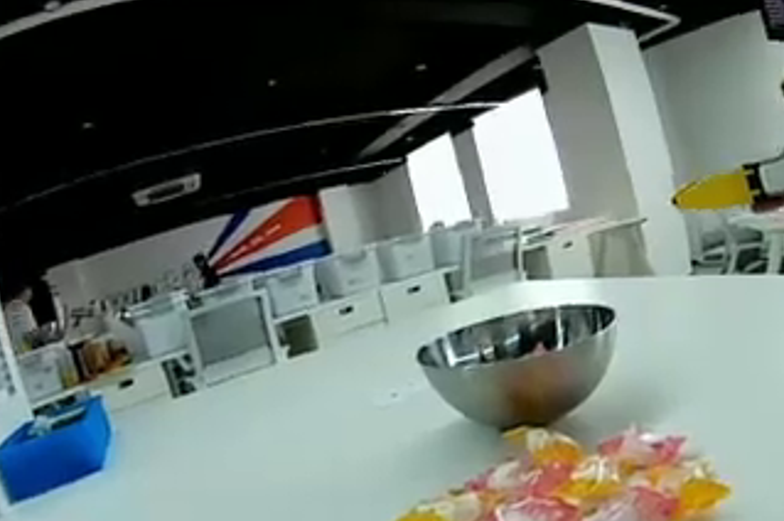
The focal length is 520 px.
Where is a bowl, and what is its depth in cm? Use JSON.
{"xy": [527, 367], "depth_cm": 41.2}
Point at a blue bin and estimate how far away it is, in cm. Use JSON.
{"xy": [50, 460], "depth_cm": 61.9}
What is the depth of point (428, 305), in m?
2.864
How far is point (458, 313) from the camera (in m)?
1.275
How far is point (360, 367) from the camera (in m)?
0.949
